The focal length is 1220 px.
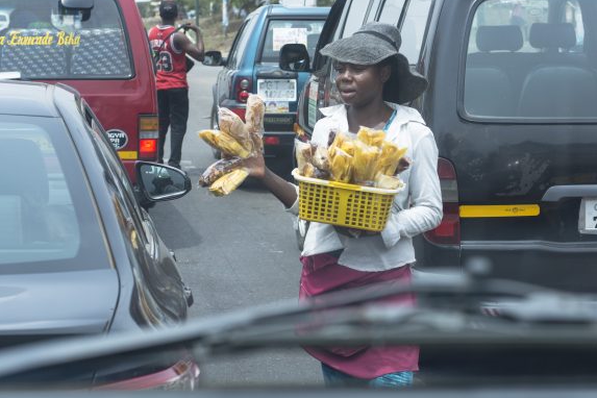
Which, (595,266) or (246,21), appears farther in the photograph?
(246,21)

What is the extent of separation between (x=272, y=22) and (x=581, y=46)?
7205mm

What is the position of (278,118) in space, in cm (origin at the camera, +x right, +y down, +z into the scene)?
(-20, -81, 1216)

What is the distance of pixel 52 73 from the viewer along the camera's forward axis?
28.7ft

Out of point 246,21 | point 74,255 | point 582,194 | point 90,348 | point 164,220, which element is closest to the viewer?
point 90,348

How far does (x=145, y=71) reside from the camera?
877 cm

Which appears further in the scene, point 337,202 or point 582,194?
point 582,194

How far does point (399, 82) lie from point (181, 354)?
8.87 ft

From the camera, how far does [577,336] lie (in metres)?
1.62

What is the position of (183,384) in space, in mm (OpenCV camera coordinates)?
(-204, 331, 2181)

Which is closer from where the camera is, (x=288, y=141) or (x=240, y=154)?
(x=240, y=154)

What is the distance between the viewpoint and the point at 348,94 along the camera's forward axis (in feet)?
13.7

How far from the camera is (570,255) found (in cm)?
511

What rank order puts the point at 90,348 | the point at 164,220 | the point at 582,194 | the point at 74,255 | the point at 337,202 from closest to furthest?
the point at 90,348 → the point at 74,255 → the point at 337,202 → the point at 582,194 → the point at 164,220

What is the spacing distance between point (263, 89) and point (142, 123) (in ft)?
11.8

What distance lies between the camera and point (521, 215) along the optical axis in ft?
16.6

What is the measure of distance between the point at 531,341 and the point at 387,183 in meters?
2.17

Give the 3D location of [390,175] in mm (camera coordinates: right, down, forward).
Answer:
(287, -73, 3811)

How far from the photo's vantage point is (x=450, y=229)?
5.02m

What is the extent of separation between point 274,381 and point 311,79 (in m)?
6.25

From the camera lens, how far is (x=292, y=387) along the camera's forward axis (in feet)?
4.85

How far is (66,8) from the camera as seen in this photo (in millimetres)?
8875

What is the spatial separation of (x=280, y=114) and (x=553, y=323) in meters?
10.6
